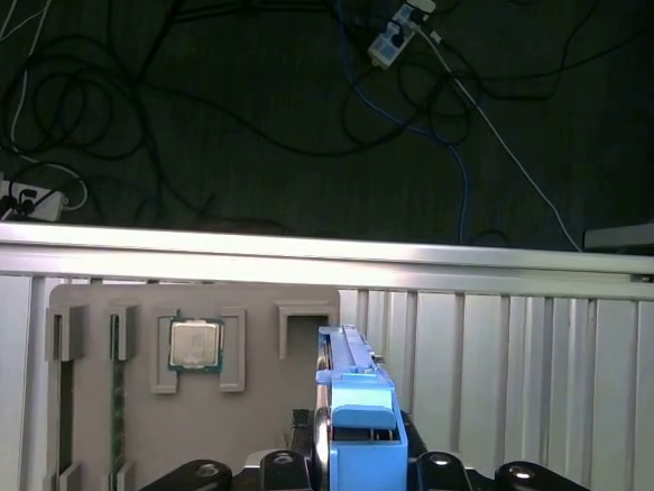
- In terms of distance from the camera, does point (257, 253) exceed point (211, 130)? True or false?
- false
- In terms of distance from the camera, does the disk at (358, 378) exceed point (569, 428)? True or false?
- false
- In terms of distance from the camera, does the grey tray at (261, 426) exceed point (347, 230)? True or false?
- false
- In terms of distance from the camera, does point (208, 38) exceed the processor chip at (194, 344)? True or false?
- true
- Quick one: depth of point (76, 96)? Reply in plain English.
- Approximately 107.6 cm.
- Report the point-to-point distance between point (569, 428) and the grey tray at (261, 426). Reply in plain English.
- Just about 24.9 cm.
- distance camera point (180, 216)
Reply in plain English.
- About 108.8 cm.
